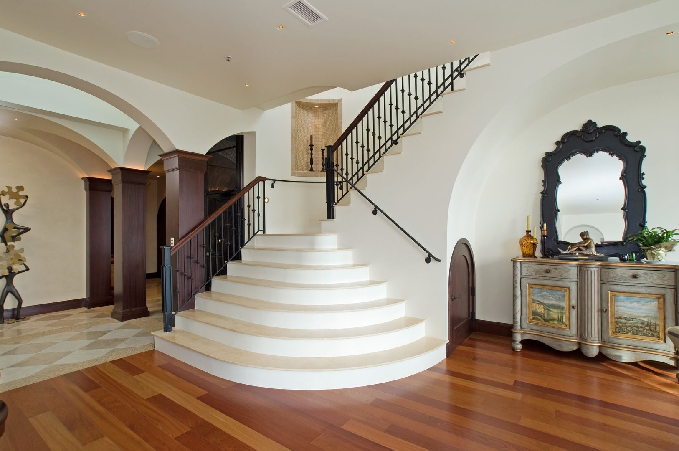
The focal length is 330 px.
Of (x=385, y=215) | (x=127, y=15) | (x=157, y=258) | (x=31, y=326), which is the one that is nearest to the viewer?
(x=127, y=15)

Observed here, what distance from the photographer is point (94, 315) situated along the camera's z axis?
18.5ft

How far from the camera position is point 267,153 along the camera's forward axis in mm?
5500

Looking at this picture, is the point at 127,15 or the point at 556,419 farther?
the point at 127,15

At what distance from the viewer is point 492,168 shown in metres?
4.21

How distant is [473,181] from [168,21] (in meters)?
3.42

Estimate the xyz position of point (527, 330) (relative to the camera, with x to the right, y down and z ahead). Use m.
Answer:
(1.99, 1.11, 3.54)

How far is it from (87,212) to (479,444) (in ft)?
23.5

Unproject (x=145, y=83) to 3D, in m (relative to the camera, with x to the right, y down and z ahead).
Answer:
(-2.29, -1.67, 3.94)

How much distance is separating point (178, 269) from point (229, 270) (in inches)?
26.1

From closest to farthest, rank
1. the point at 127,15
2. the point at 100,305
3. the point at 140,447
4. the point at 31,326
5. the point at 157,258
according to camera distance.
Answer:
the point at 140,447, the point at 127,15, the point at 31,326, the point at 100,305, the point at 157,258

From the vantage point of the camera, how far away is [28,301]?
5.72 metres

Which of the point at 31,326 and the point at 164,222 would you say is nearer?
the point at 31,326

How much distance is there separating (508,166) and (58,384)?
5157 mm

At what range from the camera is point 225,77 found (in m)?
3.89

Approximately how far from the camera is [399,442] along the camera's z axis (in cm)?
205

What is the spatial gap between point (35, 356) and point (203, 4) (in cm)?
401

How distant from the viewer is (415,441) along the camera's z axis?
81.0 inches

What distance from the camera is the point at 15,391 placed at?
2.79 m

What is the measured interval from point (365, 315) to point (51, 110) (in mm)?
5078

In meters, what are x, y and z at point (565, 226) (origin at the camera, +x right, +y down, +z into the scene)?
(2.57, 0.01, 3.81)

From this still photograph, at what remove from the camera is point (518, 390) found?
106 inches

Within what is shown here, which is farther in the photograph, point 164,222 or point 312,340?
point 164,222
